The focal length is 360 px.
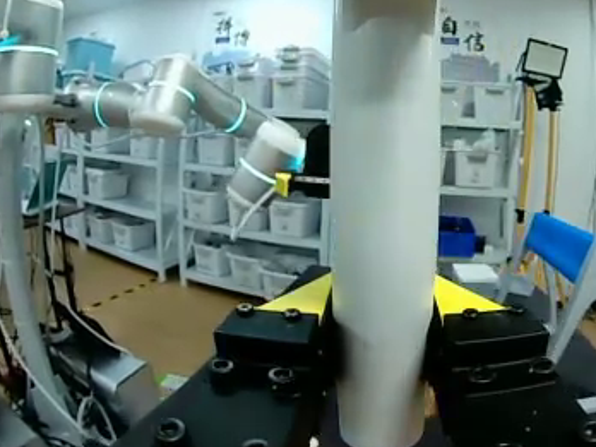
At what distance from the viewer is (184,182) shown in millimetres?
2706

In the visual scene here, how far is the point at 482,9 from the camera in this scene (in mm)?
2174

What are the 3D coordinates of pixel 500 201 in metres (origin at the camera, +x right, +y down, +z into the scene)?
(1.486, -0.122, 2.373)

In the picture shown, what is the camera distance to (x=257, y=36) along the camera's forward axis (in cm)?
283.6

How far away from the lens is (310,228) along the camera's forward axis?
97.73 inches

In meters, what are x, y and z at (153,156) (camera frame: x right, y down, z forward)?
(-1.208, -0.481, 2.780)

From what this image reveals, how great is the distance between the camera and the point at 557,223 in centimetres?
46.4

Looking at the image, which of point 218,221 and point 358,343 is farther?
point 218,221

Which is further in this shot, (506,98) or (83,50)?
(83,50)

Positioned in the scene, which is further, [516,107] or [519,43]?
[519,43]

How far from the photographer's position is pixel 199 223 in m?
2.653

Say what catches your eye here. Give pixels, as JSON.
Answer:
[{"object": "pipette", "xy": [386, 194]}]

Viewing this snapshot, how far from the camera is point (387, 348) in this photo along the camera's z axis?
8.2 cm

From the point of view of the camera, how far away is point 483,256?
6.674 ft

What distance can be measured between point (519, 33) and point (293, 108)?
1.859 meters

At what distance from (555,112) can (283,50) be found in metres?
1.889

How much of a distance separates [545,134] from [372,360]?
280.8 centimetres

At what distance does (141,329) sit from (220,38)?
2.492 metres
